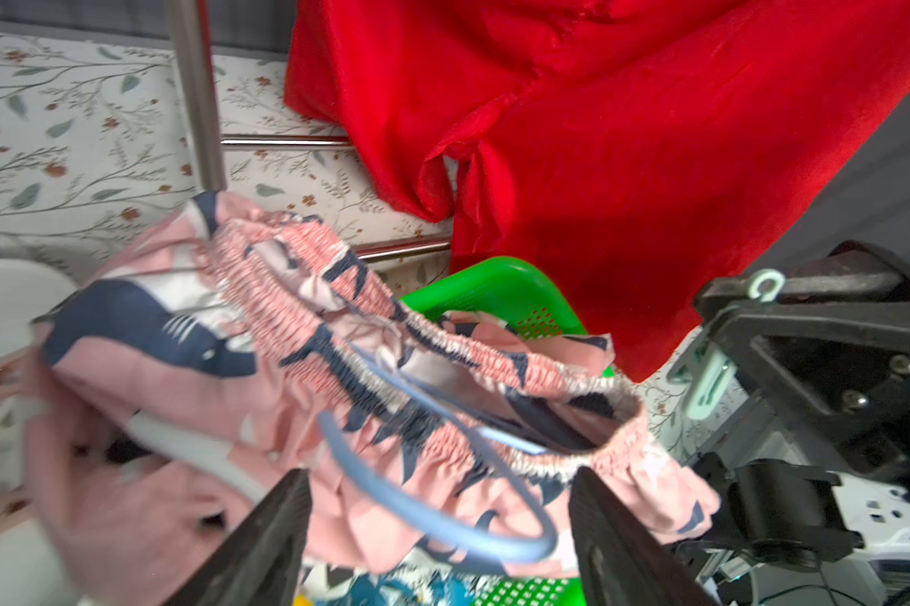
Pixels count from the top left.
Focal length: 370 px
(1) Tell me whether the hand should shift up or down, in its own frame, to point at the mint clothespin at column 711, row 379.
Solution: Down
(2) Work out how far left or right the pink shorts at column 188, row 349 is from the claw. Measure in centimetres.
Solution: 11.4 centimetres to the left
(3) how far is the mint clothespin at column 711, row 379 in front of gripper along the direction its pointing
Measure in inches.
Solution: 2.8 inches
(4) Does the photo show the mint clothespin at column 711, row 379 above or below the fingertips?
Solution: Above
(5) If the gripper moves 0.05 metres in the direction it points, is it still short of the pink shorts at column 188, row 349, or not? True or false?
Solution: True
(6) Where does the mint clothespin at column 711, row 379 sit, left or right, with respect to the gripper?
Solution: Right
